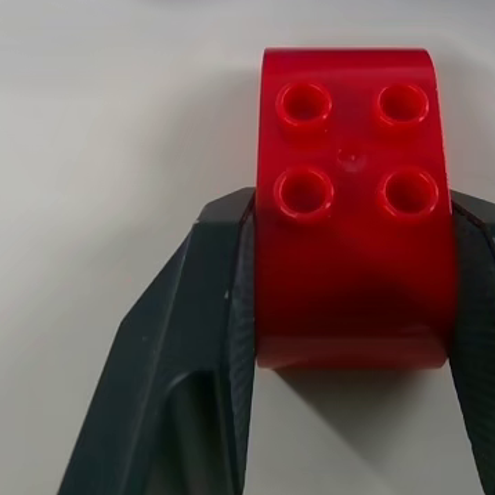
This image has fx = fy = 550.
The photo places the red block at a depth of 0.085 m.
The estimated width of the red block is 0.030 m.
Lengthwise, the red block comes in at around 0.055 m.
